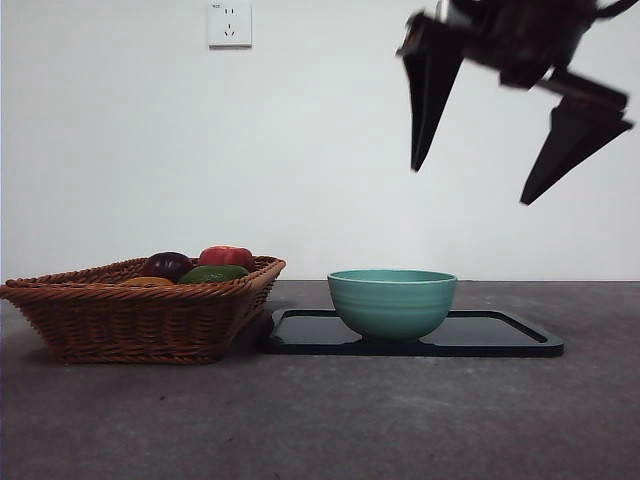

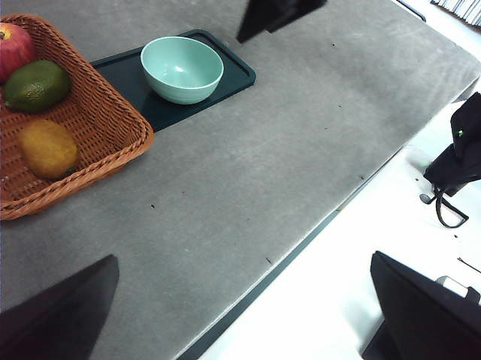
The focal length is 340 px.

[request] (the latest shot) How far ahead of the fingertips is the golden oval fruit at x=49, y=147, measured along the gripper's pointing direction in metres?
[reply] The along-axis distance from the fingertips to the golden oval fruit at x=49, y=147 works out to 0.255 meters.
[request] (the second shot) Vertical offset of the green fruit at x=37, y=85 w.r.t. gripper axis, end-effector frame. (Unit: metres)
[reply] The TCP, moving up or down in the tool frame to center on the green fruit at x=37, y=85, needs to go 0.033 meters up.
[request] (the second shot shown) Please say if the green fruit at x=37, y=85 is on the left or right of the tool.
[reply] Aligning the TCP with the green fruit at x=37, y=85 requires a shift to the left.
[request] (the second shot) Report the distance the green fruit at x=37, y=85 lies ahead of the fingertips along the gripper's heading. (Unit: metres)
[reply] Looking down the gripper's axis, the fingertips are behind the green fruit at x=37, y=85 by 0.325 meters.
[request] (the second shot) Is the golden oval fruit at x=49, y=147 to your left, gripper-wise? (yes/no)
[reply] Yes
